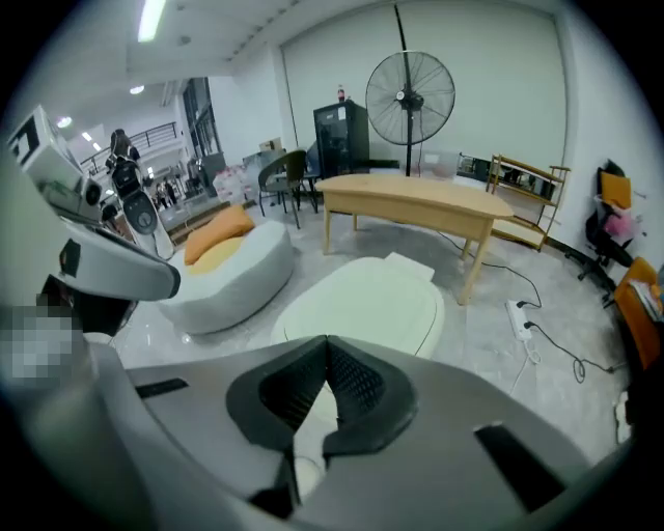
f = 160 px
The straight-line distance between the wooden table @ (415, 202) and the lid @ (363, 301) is 50.1 cm.
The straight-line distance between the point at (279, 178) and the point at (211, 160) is 198.9 cm.
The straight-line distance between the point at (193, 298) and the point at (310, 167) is 201.6 cm.
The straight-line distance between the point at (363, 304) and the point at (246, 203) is 282.9 cm.
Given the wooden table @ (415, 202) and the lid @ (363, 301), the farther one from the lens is the wooden table.
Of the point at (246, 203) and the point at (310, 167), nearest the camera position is the point at (310, 167).
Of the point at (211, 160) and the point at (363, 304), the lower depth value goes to the point at (363, 304).
